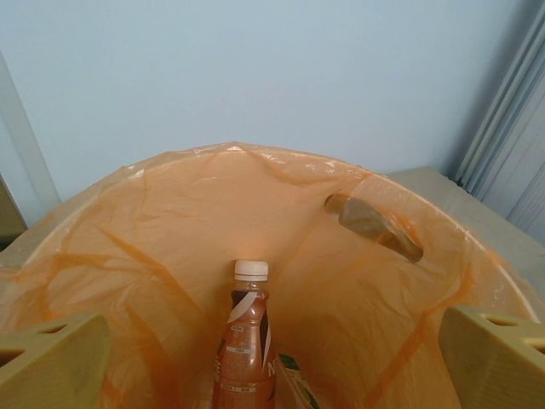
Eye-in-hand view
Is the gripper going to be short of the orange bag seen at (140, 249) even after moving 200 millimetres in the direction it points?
no
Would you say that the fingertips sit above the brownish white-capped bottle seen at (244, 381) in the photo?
yes
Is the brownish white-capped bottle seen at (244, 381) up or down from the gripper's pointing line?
down
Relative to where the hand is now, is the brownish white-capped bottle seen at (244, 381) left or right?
left
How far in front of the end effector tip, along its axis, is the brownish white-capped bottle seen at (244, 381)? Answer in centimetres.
about 12.5 centimetres
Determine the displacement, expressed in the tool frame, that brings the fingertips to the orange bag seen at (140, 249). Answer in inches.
left by 4.0 inches; down by 2.9 inches; forward by 5.8 inches
